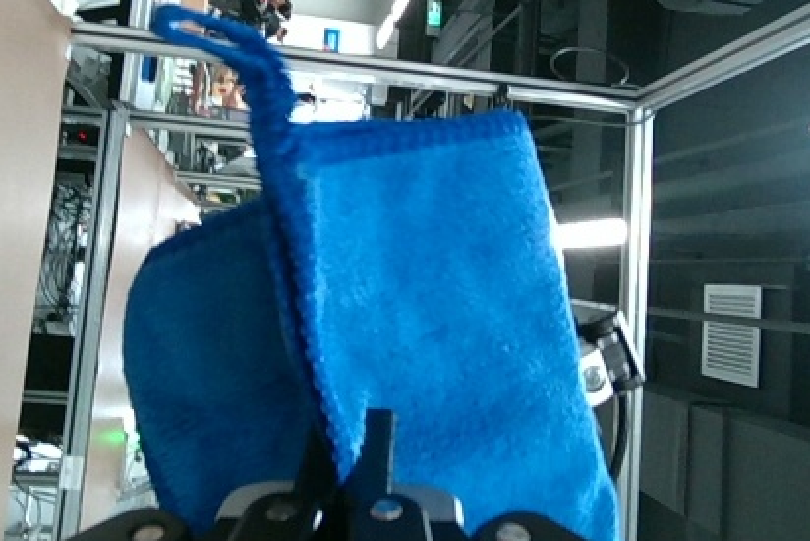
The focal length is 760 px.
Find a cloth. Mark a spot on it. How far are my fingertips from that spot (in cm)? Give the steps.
Where the fingertips would meet: at (351, 482), depth ~ 16.4 cm
Cloth: at (390, 274), depth ~ 17.2 cm
Forward = object depth - fingertip depth = 17.2 - 16.4 = 0.8 cm
Right of the fingertips ~ 0.8 cm
Down from the fingertips ~ -4.4 cm
Distance = sqrt(forward**2 + right**2 + down**2) = sqrt(0.8**2 + 0.8**2 + (-4.4)**2) = 4.5 cm
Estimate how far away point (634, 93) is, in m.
1.43
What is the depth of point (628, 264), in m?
1.45
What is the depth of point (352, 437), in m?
0.14
